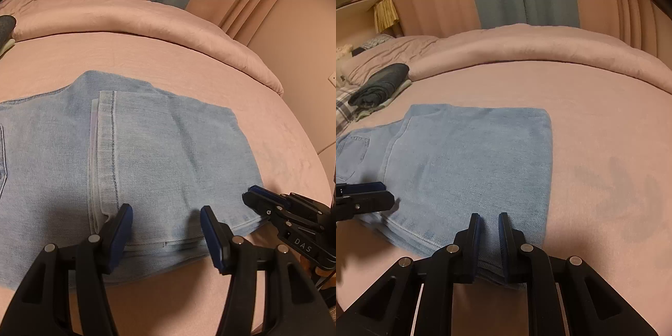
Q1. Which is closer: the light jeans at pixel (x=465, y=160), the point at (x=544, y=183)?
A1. the point at (x=544, y=183)

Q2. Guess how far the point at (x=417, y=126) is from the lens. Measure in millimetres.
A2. about 194 millimetres

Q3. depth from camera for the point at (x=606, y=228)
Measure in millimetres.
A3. about 100 millimetres

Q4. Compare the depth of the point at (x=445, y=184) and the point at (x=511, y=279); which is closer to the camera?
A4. the point at (x=511, y=279)

